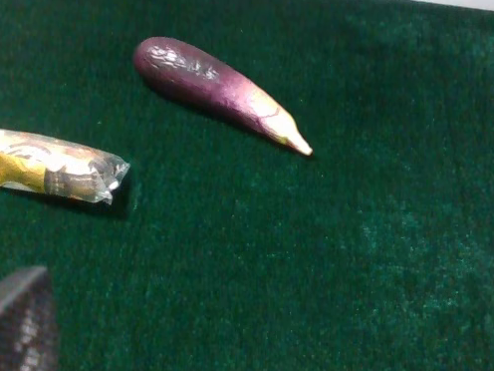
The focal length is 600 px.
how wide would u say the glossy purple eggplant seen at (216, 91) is 41 millimeters
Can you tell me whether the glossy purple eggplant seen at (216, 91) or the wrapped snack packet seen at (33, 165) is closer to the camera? the wrapped snack packet
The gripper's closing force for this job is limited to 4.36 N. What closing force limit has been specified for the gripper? 4.36 N
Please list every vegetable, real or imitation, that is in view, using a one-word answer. Eggplant
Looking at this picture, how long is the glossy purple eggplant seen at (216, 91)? 145 millimeters
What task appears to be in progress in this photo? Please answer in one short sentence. A gripper appears to be positioned to handle items lying on a surface, though the exact action is unclear.
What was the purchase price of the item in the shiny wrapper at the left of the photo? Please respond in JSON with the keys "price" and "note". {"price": null, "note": "The price cannot be determined from the photo."}
